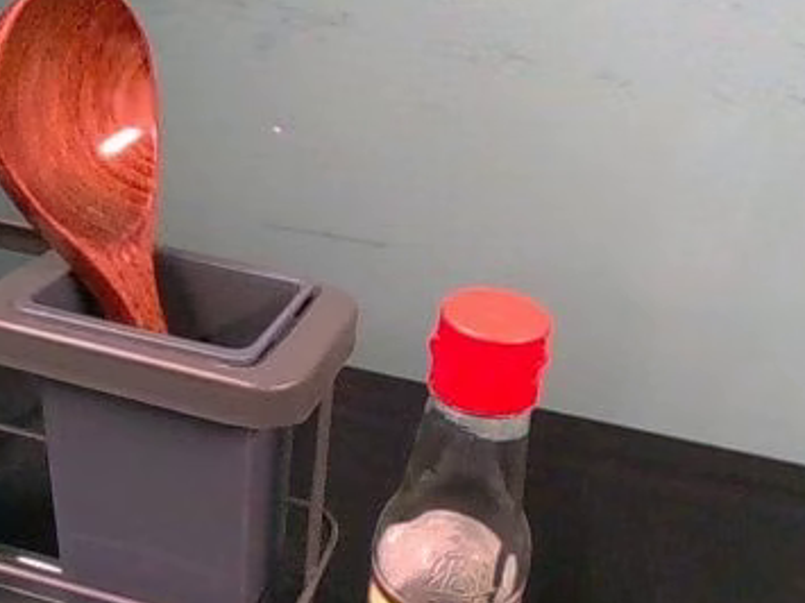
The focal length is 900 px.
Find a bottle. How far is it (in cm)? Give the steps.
Position in the image: (454, 538)
Edge pixels: (377, 530), (530, 548)
Apparent span = √((530 - 377)² + (548 - 530)²) = 154 px
Real span ≈ 4.4 cm
Depth = focal length × real span / apparent span = 900 × 4.4 / 154 = 25.7 cm
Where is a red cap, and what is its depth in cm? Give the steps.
Position in the image: (488, 345)
Edge pixels: (431, 347), (546, 357)
Apparent span = √((546 - 431)² + (357 - 347)²) = 115 px
Real span ≈ 2.9 cm
Depth = focal length × real span / apparent span = 900 × 2.9 / 115 = 22.7 cm
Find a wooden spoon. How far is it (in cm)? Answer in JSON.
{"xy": [64, 103], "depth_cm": 23.1}
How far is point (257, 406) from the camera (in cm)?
20.0
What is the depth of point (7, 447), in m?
0.434
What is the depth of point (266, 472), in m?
0.229
